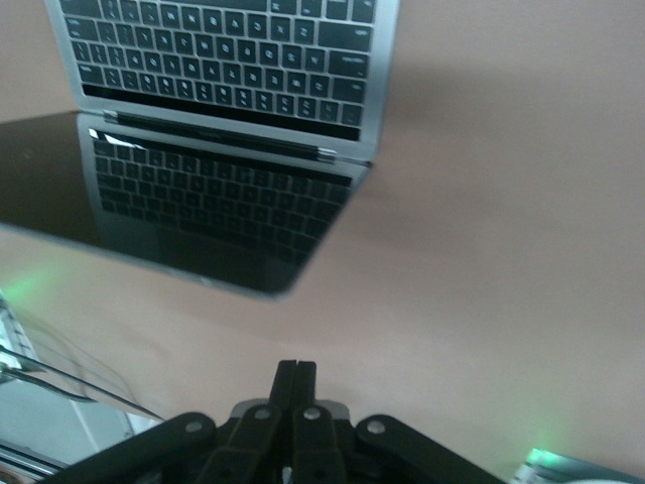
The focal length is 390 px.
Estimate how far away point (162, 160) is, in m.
0.302
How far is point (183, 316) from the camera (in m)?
0.525
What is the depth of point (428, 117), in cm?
30.2
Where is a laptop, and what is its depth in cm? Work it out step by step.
Position in the image: (229, 120)
Opposite edges: (80, 147), (377, 147)
Span in the image = 377 - 80 = 297 px
Physical span ~ 24.2 cm
Depth = focal length * physical span / span in the image = 390 * 24.2 / 297 = 31.8 cm
